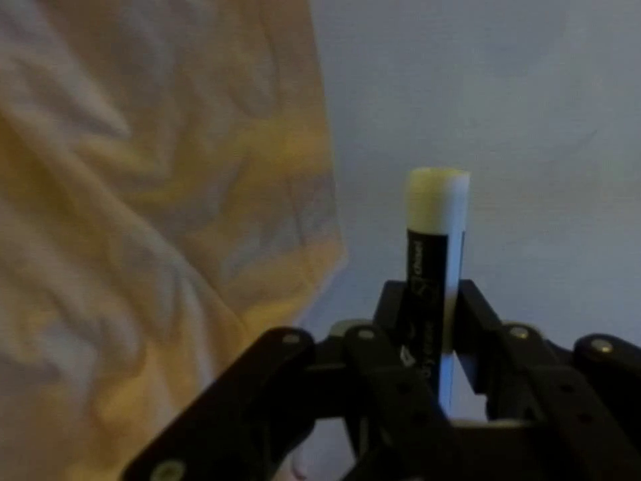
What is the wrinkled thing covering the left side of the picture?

A yellowish-orange cloth

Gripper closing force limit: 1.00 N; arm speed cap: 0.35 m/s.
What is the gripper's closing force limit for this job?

The gripper's closing force limit is 1.00 N.

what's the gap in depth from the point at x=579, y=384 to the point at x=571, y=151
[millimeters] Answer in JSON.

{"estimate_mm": 140}

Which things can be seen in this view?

A marker, a cloth, a pale surface, black gripper fingers

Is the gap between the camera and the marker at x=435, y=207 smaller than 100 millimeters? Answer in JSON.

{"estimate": false}

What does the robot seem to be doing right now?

Gripping and moving a marker

